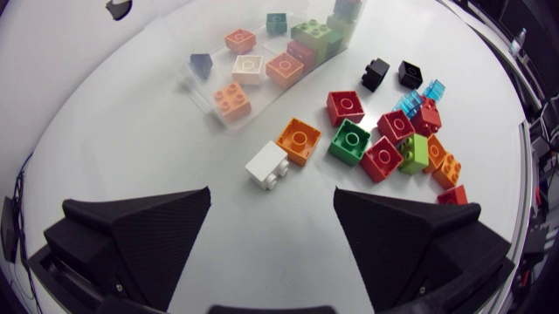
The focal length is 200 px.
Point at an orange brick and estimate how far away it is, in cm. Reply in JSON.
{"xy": [231, 99], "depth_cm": 16.0}
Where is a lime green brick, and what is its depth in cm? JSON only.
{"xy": [412, 149], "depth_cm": 15.8}
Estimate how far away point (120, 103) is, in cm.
24.1
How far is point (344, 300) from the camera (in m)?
0.127
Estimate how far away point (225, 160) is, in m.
0.192
